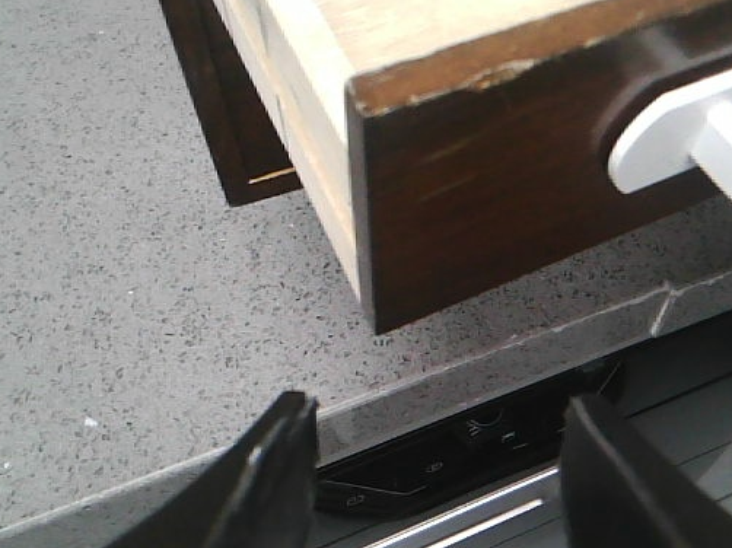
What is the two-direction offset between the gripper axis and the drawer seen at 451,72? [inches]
Move 0.1 in right and 2.2 in up.

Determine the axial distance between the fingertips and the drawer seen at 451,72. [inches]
That'd be 1.1 in.

